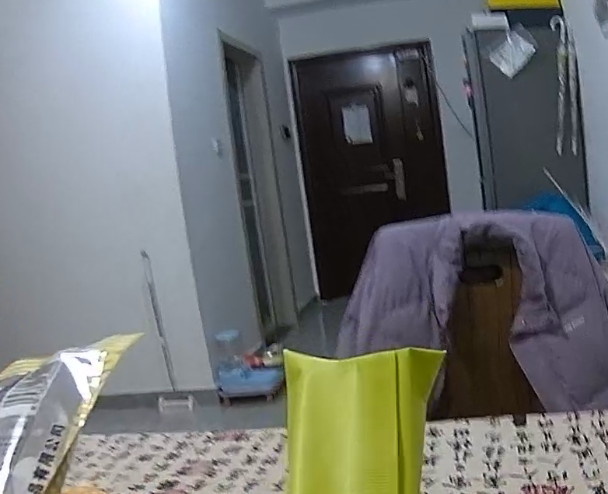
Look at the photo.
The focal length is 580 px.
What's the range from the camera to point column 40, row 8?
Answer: 2.82 meters
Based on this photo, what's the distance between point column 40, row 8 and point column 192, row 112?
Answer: 1.11 meters
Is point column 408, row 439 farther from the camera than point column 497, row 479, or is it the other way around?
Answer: Point column 497, row 479
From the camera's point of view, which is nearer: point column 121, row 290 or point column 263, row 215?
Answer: Point column 121, row 290
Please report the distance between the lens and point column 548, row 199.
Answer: 2.71 meters
